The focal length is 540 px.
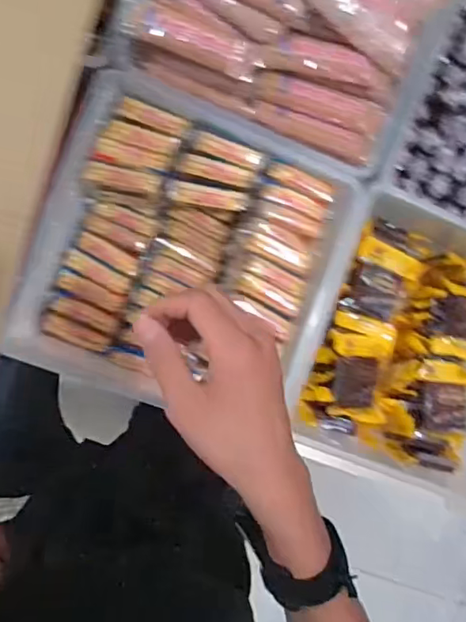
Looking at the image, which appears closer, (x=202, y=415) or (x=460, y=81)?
(x=202, y=415)

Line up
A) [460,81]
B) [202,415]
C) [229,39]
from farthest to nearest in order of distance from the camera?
1. [460,81]
2. [229,39]
3. [202,415]

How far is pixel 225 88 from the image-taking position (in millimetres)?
547

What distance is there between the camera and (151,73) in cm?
54.0

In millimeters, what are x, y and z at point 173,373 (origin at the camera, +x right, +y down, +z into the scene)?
(-35, 37, 325)

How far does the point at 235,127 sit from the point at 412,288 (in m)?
0.284

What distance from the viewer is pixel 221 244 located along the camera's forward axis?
0.613 meters

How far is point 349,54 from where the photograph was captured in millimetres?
520

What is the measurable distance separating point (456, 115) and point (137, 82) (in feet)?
1.191

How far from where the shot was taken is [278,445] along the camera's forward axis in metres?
0.333

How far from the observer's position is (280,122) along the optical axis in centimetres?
55.7

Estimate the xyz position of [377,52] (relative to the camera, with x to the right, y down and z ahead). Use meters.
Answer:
(0.140, -0.250, 0.519)

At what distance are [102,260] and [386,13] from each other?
0.383 meters

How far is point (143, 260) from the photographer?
0.621 m

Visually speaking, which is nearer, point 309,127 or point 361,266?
point 309,127

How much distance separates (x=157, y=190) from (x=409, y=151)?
0.295m

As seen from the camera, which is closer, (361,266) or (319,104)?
(319,104)

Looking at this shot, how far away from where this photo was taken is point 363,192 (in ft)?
1.890

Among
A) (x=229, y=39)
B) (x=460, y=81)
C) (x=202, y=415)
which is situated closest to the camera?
(x=202, y=415)

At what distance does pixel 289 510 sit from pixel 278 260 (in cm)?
29.3

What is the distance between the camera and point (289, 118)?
55.4 cm

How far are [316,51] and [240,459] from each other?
40.1cm

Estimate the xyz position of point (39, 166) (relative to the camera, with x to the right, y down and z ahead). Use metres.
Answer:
(-0.147, -0.110, 0.415)
